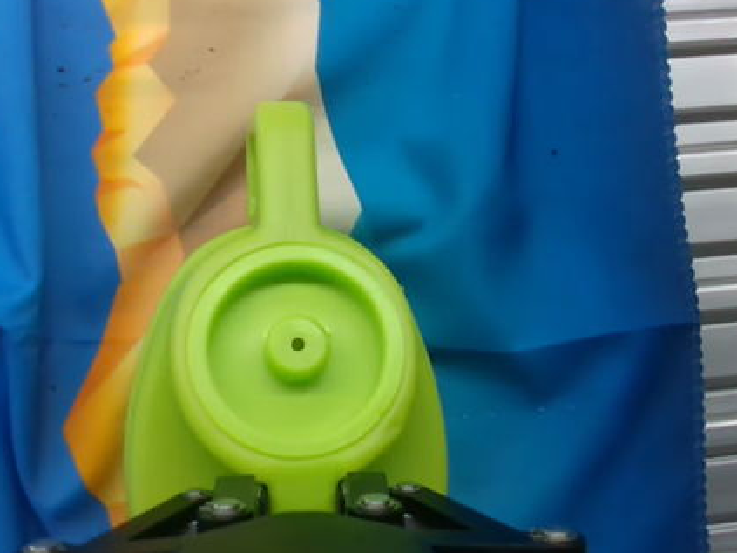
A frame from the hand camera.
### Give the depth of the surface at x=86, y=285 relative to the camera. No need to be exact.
42 centimeters

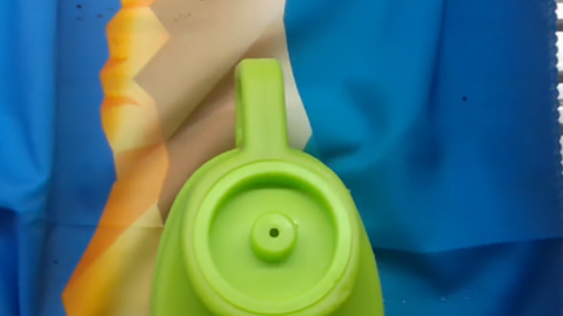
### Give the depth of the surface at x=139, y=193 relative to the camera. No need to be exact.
40 centimeters

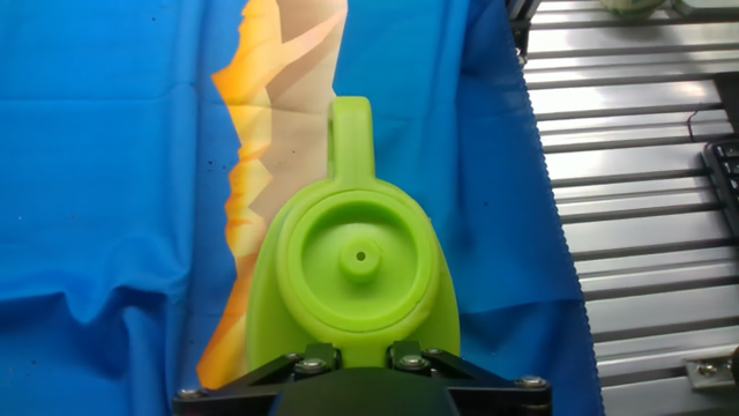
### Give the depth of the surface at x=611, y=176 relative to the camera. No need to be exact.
56 centimeters

